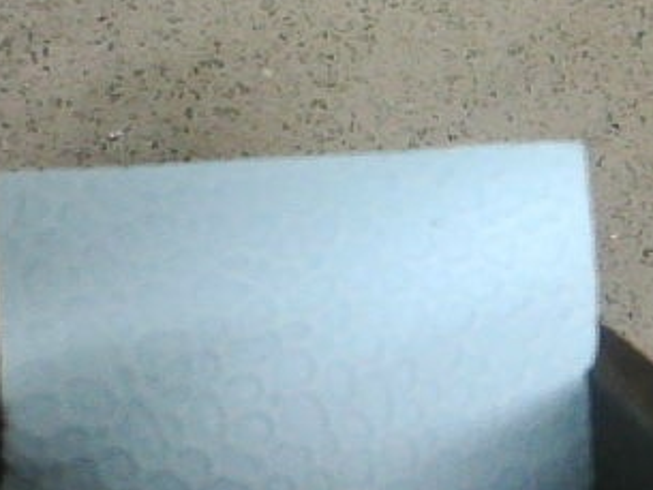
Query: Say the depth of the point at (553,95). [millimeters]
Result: I'd say 320 millimeters.
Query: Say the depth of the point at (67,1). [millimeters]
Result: I'd say 281 millimeters.
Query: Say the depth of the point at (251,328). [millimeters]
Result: I'd say 101 millimeters.
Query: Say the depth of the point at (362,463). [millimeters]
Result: I'd say 102 millimeters.
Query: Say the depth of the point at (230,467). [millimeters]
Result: I'd say 100 millimeters.
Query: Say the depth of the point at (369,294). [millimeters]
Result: I'd say 103 millimeters.
